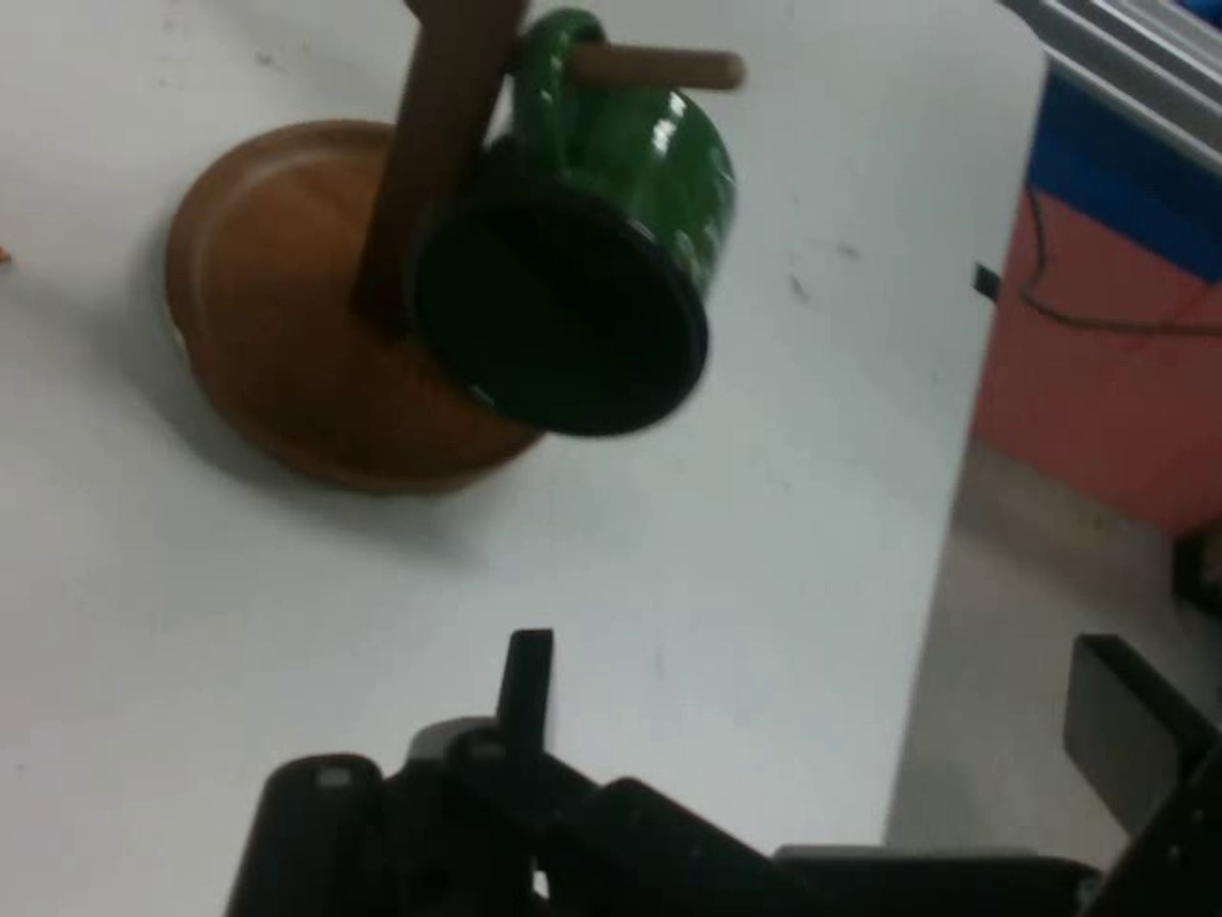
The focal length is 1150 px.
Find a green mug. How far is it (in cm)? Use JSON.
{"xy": [562, 281], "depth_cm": 37.3}
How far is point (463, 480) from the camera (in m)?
0.401
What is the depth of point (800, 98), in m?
0.581
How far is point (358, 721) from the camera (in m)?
0.364
